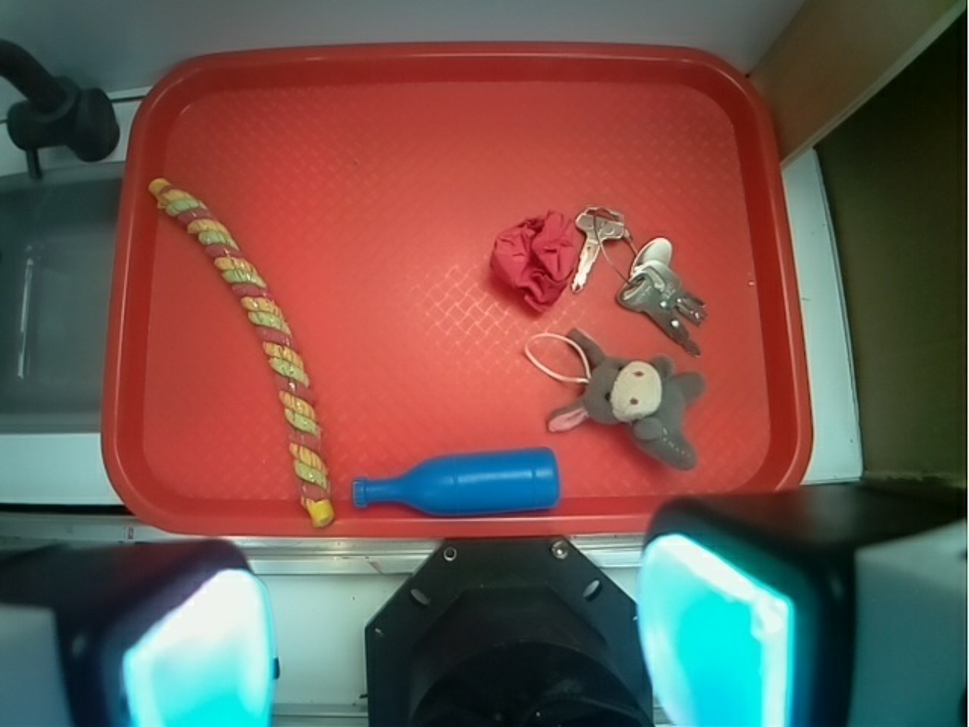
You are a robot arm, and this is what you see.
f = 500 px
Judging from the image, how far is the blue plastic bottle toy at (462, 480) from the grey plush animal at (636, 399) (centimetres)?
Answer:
approx. 10 centimetres
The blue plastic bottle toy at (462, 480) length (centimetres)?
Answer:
approx. 11 centimetres
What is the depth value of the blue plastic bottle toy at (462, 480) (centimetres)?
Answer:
approx. 26 centimetres
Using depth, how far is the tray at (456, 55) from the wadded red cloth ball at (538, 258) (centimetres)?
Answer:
approx. 15 centimetres
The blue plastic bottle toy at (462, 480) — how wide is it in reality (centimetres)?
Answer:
approx. 3 centimetres
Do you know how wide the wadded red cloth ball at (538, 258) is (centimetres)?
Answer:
approx. 4 centimetres
